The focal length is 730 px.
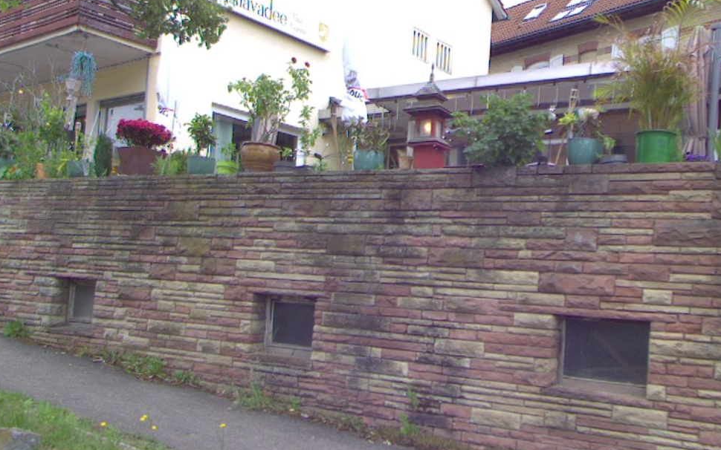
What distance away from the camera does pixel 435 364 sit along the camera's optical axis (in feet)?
19.6

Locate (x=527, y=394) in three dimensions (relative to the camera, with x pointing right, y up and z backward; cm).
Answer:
(129, -127, -553)

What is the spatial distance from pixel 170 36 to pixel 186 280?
8.96 ft

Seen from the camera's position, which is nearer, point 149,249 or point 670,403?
point 670,403

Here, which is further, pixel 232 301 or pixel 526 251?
pixel 232 301

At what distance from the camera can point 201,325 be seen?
7504 mm

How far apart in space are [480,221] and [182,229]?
3408mm

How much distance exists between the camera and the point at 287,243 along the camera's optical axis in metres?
7.03

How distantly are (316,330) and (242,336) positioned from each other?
1.14 metres

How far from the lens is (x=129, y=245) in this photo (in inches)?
325

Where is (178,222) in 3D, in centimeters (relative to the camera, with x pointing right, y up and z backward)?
(-187, 2, -786)

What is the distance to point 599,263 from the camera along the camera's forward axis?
537 centimetres

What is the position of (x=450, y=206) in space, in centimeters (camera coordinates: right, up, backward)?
(77, 15, -614)

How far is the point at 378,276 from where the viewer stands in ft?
21.1

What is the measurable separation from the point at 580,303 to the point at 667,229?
82 cm

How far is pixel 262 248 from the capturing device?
23.7ft

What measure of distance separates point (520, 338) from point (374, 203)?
1.81 meters

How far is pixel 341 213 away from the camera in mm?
6750

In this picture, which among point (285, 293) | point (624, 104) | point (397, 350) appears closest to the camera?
point (624, 104)

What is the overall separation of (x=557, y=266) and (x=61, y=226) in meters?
6.06

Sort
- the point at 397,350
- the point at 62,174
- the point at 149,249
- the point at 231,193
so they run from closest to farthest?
the point at 397,350 < the point at 231,193 < the point at 149,249 < the point at 62,174

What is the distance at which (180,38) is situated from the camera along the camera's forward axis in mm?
5790

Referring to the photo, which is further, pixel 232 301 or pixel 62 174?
pixel 62 174
